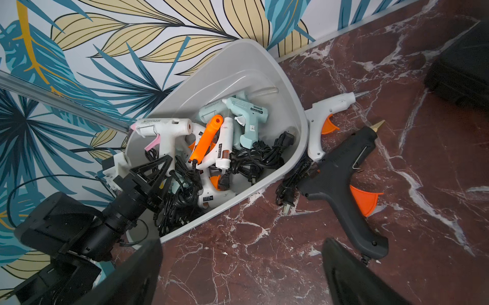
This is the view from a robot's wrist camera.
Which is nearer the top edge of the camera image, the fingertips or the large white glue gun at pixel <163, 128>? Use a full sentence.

The large white glue gun at pixel <163, 128> is nearer the top of the camera image than the fingertips.

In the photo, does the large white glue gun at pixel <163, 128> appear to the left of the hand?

Yes

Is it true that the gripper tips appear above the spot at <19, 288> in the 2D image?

Yes.

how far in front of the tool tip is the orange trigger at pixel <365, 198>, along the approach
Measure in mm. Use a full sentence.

The fingertips would come level with the orange trigger at pixel <365, 198> after a forward move of 143 millimetres.

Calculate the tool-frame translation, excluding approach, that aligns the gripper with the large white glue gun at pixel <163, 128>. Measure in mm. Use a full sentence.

In the gripper frame, pointing the fingers straight at the large white glue gun at pixel <163, 128> calls for a shift of 206 millimetres to the left and 68 millimetres down.

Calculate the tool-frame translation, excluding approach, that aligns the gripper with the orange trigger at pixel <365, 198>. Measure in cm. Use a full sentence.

The alignment correction needed for the orange trigger at pixel <365, 198> in the gripper's own frame is 19 centimetres to the right and 9 centimetres down.

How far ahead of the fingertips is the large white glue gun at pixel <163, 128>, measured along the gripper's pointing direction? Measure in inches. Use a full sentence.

In the gripper's forward direction, the gap from the tips to the large white glue gun at pixel <163, 128> measures 14 inches.

